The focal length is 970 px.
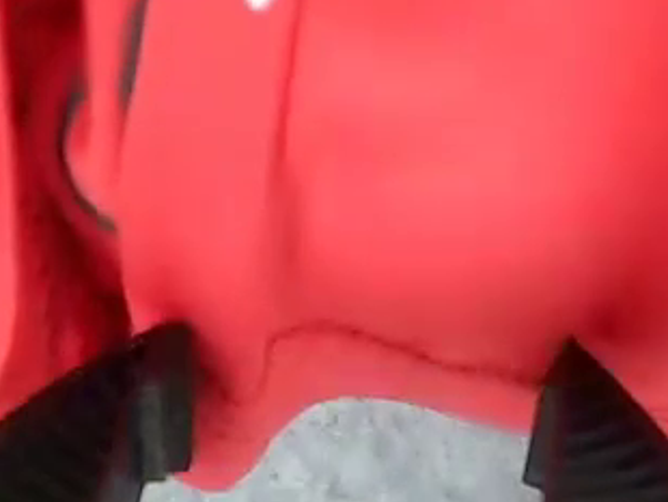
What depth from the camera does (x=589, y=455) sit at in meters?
0.109

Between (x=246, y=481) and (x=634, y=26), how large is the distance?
110 mm

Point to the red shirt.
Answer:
(451, 46)

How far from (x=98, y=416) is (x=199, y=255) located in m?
0.026

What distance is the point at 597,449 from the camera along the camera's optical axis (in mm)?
111

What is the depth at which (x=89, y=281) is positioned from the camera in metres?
0.150

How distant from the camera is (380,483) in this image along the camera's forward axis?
0.607 ft

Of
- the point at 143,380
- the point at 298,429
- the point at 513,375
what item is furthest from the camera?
the point at 298,429

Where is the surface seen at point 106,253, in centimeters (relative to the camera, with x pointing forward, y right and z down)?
(14.7, -3.5, 0.0)

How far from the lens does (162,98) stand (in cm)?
12.4

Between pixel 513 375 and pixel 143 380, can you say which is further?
pixel 513 375

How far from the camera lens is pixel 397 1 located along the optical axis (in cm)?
11.8

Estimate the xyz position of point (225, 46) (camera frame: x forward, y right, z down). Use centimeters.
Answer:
(12.1, -1.4, -2.6)

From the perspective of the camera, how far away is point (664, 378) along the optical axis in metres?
0.142

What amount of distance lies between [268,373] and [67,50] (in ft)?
0.178

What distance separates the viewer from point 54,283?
0.145 m

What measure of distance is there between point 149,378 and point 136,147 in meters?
0.030
